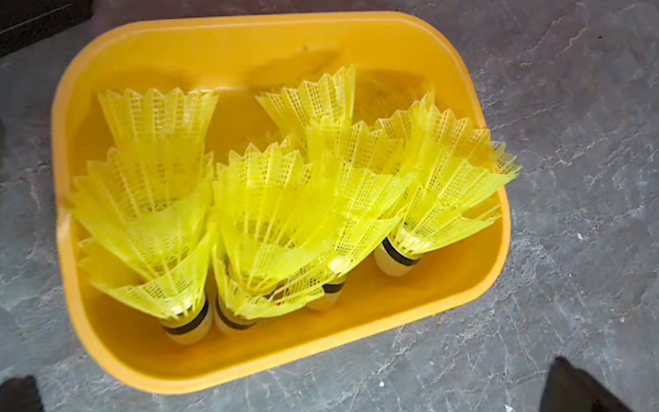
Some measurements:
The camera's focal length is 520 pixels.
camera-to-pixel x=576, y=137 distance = 46 cm.
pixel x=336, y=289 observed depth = 32 cm.
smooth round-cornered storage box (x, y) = x=241, y=368
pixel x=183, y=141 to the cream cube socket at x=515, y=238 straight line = Not in view.
